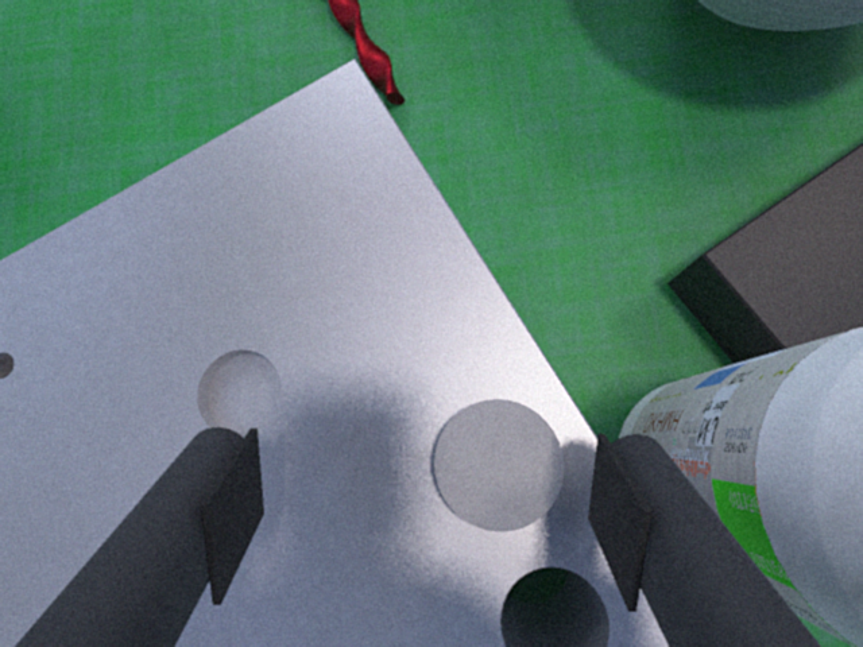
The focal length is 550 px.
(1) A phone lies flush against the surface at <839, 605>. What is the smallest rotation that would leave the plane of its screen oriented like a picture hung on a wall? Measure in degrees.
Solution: 0
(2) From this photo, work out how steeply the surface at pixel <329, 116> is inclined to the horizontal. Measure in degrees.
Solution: 0
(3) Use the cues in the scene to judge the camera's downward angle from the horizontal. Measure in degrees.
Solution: 77
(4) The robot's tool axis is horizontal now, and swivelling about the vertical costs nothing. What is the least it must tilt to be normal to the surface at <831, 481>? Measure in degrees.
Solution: 26
